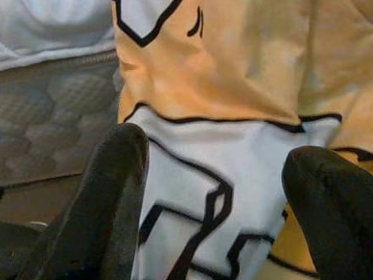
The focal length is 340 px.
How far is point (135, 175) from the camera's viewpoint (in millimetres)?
81

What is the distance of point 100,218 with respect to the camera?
2.44 inches

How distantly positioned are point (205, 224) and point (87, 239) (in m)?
0.116

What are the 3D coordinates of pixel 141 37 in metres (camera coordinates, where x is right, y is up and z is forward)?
(-0.033, 0.075, 0.249)

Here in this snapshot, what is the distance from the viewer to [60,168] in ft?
1.590

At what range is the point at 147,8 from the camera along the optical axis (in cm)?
25.4

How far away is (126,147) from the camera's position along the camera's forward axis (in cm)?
8.3

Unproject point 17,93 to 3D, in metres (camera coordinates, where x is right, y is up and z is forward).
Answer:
(-0.170, 0.047, 0.344)

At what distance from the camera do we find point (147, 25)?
9.82 inches

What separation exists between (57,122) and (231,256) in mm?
286

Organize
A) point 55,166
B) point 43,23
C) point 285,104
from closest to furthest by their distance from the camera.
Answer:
point 285,104 < point 43,23 < point 55,166

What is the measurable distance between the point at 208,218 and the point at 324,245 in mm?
92

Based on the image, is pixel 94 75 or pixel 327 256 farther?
pixel 94 75

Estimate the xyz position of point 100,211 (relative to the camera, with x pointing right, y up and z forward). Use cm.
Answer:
(-1.6, -1.3, 6.3)

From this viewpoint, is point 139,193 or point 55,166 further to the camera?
point 55,166

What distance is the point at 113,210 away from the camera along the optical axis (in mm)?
64

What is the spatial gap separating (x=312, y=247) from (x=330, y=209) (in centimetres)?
1.9

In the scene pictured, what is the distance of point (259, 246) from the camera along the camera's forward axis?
163 millimetres

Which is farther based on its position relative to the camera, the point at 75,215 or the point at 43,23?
the point at 43,23

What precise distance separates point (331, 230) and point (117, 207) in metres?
0.047

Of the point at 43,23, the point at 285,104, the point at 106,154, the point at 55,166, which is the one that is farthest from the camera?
the point at 55,166

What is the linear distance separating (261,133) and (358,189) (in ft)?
0.358

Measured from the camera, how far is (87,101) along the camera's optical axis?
0.360 metres
